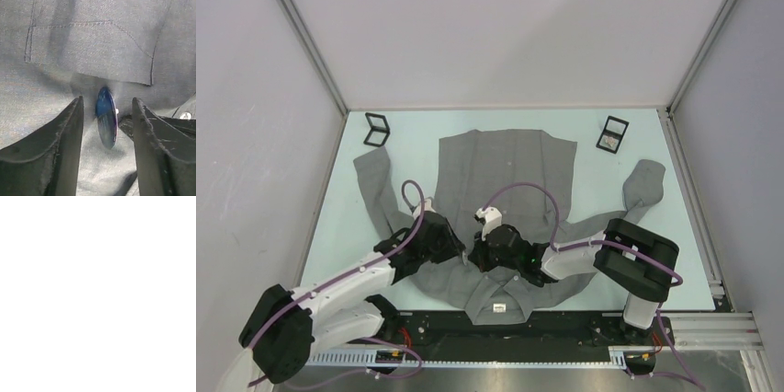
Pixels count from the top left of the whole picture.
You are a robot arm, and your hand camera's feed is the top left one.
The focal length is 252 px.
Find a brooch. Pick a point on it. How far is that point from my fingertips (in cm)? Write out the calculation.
Where the fingertips would meet: pixel (106, 103), depth ≈ 14.9 cm
Brooch: pixel (106, 116), depth ≈ 17.1 cm
Forward = object depth - fingertip depth = 17.1 - 14.9 = 2.2 cm
Right of the fingertips ≈ 0.0 cm
Down from the fingertips ≈ 1.1 cm
Total distance = √(forward² + right² + down²) = √(2.2² + 0.0² + 1.1²) = 2.5 cm
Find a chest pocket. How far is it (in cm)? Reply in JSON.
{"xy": [96, 49], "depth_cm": 16.1}
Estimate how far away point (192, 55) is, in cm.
21.5
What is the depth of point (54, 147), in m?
0.08
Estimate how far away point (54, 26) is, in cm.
15.5
